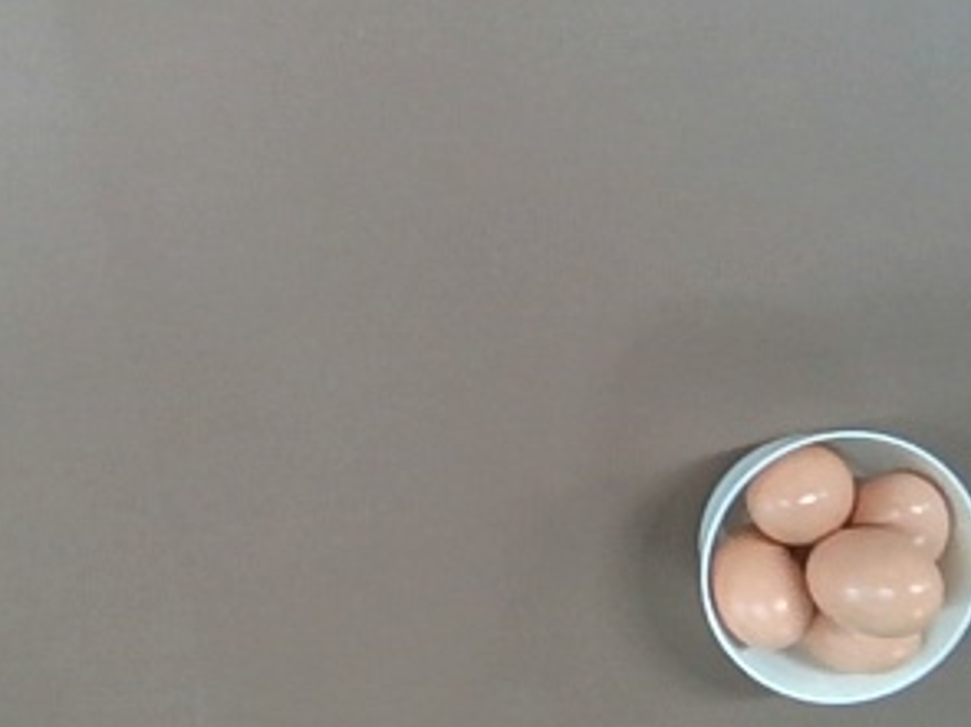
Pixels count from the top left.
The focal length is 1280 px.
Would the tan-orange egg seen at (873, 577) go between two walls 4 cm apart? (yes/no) No.
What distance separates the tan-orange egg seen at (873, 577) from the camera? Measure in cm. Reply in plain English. Somewhere near 50.1 cm.
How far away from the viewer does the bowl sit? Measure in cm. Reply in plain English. The camera is 54.0 cm from the bowl.
